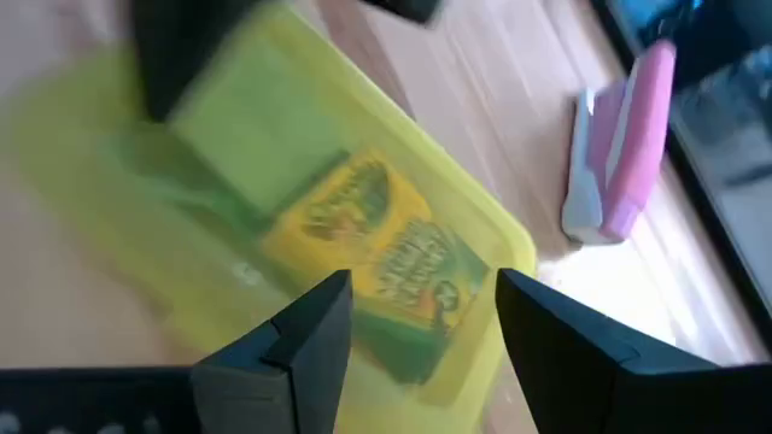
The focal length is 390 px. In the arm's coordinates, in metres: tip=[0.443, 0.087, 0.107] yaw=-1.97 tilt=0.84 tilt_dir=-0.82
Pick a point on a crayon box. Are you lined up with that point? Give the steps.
Crayon box: pixel (375, 256)
Where the gripper would land if lowered straight down: (324, 327)
Gap right in the picture ≈ 0.027 m
Gap up in the picture ≈ 0.042 m
Picture right, in the arm's axes = (cos(yaw), sin(yaw)) = (cos(-1.97), sin(-1.97)) = (-0.389, -0.921)
Picture up, in the arm's axes = (-sin(yaw), cos(yaw)) = (0.921, -0.389)
Move = gap right × picture right + gap up × picture up = 0.027 × (-0.389, -0.921) + 0.042 × (0.921, -0.389) = (0.028, -0.041) m
Target = tip + move = (0.443, 0.087) + (0.028, -0.041) = (0.471, 0.046) m
Length of the move = √(0.028² + (-0.041)²) = 0.050 m
Lined up (within 0.02 m)? 0.050 ≥ 0.02, so no
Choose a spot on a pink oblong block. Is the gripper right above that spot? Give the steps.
Pink oblong block: pixel (633, 144)
Where the gripper would land if lowered straight down: (324, 327)
Gap right in the picture ≈ 0.222 m
Gap up in the picture ≈ 0.143 m
Picture right, in the arm's axes = (cos(yaw), sin(yaw)) = (cos(-1.97), sin(-1.97)) = (-0.389, -0.921)
Picture up, in the arm's axes = (-sin(yaw), cos(yaw)) = (0.921, -0.389)
Move = gap right × picture right + gap up × picture up = 0.222 × (-0.389, -0.921) + 0.143 × (0.921, -0.389) = (0.045, -0.260) m
Target = tip + move = (0.443, 0.087) + (0.045, -0.260) = (0.488, -0.173) m
Length of the move = √(0.045² + (-0.260)²) = 0.264 m
Lined up (within 0.02 m)? 0.264 ≥ 0.02, so no
